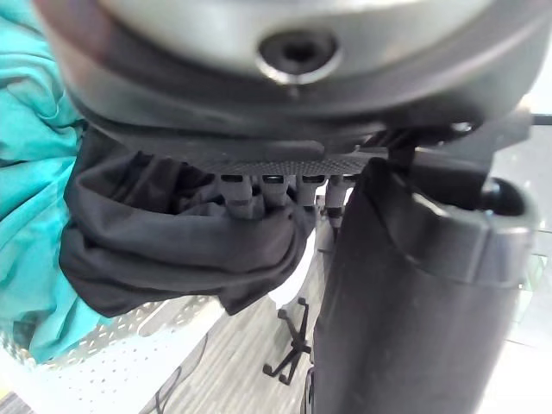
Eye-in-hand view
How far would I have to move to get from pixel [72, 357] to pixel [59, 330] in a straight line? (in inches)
Straight line: 1.8 inches.
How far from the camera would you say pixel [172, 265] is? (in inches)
It's roughly 6.0 inches from the lens.
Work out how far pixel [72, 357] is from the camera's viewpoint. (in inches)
It's roughly 8.7 inches from the lens.
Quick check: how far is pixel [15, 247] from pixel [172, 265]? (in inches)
The distance is about 4.0 inches.
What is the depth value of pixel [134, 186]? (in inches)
Around 7.3 inches.
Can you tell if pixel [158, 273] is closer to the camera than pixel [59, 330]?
yes
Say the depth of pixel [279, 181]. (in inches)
It's about 5.0 inches away.
